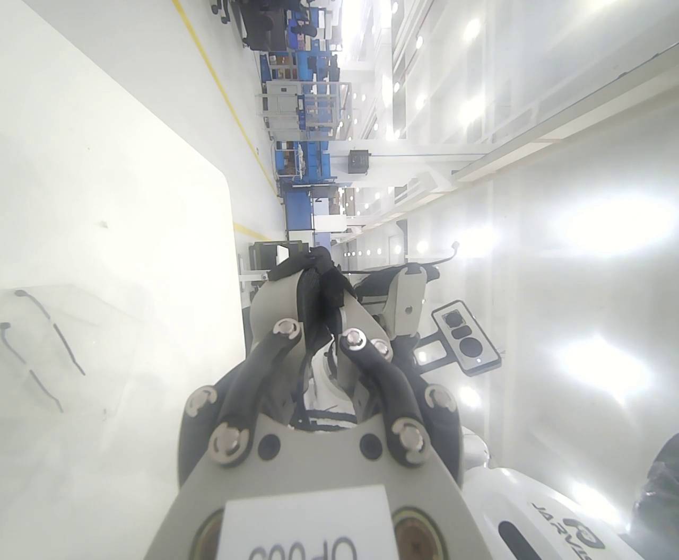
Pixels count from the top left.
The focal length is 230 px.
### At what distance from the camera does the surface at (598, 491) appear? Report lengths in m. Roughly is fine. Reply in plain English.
About 3.1 m.

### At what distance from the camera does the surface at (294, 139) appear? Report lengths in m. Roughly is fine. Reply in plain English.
About 5.4 m.

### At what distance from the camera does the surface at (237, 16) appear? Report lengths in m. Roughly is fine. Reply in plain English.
About 3.3 m.

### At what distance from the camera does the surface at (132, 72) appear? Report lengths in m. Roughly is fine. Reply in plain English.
About 1.3 m.

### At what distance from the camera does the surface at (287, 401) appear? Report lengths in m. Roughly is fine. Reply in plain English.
About 0.1 m.

